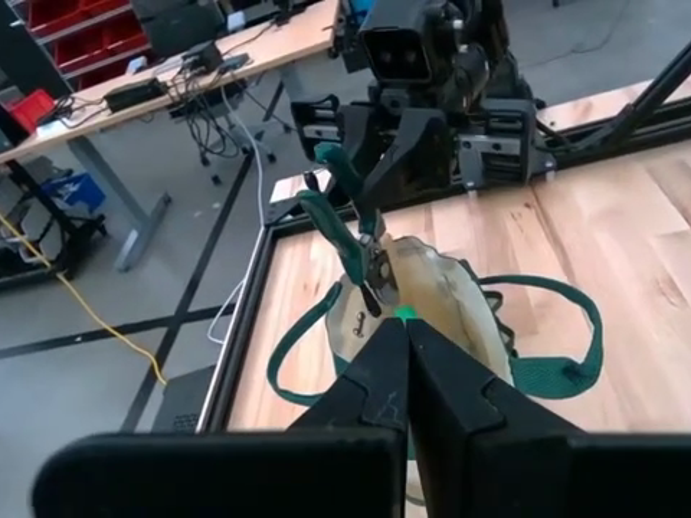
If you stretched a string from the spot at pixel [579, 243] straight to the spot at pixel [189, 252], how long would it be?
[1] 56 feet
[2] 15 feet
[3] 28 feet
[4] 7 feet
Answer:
4
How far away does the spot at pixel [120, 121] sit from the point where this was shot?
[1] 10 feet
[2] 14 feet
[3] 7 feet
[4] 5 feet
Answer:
3
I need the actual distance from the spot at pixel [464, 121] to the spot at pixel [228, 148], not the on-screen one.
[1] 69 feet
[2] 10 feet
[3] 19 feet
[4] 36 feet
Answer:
2
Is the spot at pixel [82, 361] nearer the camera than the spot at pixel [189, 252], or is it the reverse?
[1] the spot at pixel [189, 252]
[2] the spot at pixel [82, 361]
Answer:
2
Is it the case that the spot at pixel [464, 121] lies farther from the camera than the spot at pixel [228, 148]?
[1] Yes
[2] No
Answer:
2
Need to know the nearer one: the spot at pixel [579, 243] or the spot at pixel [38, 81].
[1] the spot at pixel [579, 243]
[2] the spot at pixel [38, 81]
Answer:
1
